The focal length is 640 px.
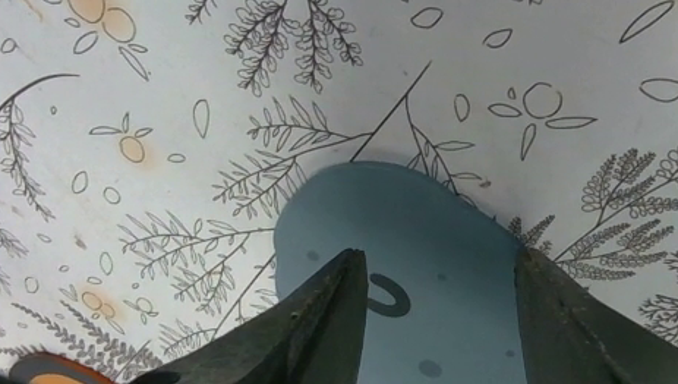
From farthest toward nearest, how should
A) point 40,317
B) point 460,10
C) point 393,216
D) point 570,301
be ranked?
point 40,317 → point 393,216 → point 460,10 → point 570,301

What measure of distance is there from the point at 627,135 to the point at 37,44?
5.97 inches

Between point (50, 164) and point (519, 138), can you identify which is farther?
point (50, 164)

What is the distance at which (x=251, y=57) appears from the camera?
0.502 feet

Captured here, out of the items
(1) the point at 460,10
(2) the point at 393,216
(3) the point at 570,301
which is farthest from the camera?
(2) the point at 393,216

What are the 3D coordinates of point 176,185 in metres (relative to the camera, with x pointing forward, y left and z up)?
(0.188, 0.045, 0.002)

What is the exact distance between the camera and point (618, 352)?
8.0 cm

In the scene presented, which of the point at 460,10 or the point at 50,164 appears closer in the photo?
the point at 460,10

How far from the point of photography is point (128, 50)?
16.8cm

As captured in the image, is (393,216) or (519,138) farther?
(393,216)

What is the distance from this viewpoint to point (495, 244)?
0.492ft

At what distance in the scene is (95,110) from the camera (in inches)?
7.30

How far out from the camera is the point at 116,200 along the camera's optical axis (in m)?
0.20

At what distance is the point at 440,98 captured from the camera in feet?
0.45

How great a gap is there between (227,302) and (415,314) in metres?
0.07

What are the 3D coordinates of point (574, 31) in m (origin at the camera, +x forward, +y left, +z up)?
(0.116, -0.045, 0.031)

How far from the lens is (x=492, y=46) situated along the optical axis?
0.411 feet

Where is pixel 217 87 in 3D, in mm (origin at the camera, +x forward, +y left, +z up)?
(162, 29, 26)

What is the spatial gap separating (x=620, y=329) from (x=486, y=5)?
0.07 meters

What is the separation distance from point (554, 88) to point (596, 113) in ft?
0.03

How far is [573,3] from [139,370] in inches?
8.23

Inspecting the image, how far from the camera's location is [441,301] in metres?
0.17
